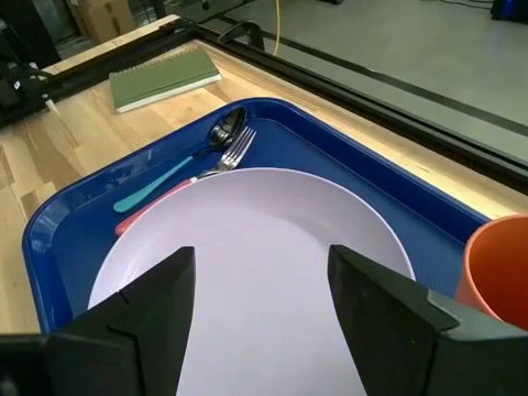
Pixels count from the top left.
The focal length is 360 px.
(1) what's the in-plane offset to the cup seen at 525,274 from the tool tip's line
Reply in plain English.
Solution: Before approaching the cup seen at 525,274, the arm must first move 16.3 centimetres to the right and 6.1 centimetres down.
(2) Figure out whether the spoon seen at 138,197 lies left or right of the hand. Reply in plain English.
Solution: In this image, the spoon seen at 138,197 sits on the gripper's left.
(3) The fork seen at 231,156, left of the hand or right of it? Reply in plain English.
Solution: To grasp the fork seen at 231,156, the jaws have to slide left.
(4) What about the plate seen at 252,215, within 10 centimetres of the jaw tips? Return a boolean.
Solution: False
